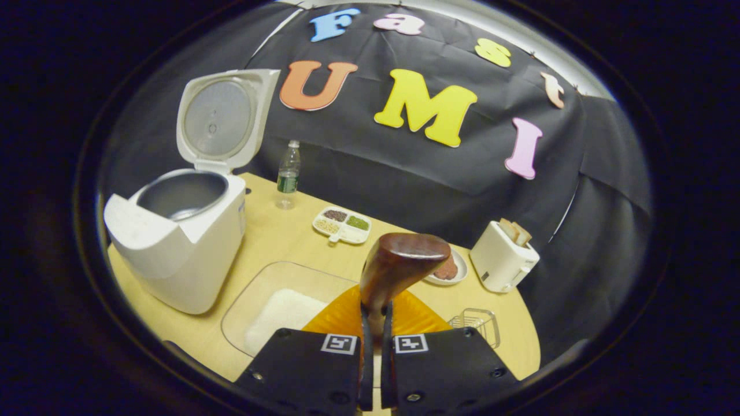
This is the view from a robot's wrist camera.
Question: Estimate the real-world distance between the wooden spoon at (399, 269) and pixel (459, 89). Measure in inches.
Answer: The segment joining the wooden spoon at (399, 269) and pixel (459, 89) has a length of 32.7in.

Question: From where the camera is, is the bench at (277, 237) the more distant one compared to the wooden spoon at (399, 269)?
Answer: yes

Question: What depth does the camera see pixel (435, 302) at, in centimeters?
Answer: The z-distance from the camera to pixel (435, 302) is 34.9cm.

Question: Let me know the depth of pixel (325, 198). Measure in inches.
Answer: From the lens, pixel (325, 198) is about 30.3in away.

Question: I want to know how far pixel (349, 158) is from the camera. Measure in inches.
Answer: Measured from the camera, pixel (349, 158) is 27.4in away.

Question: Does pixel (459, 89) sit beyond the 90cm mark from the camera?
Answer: no

